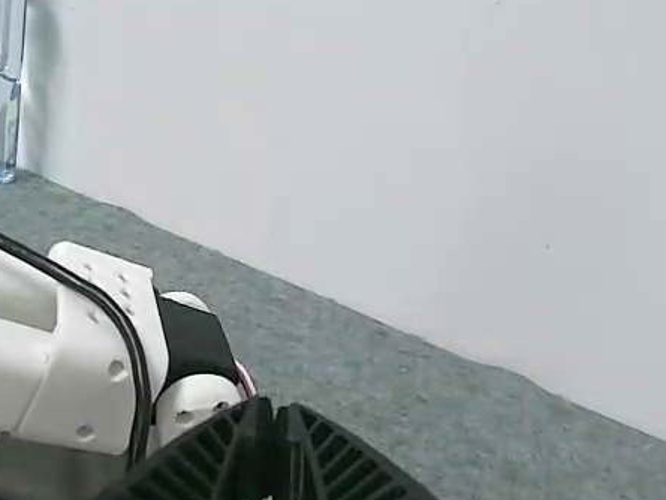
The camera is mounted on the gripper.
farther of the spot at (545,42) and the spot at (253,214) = the spot at (253,214)
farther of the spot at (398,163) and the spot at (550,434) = the spot at (398,163)
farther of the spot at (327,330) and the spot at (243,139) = the spot at (243,139)
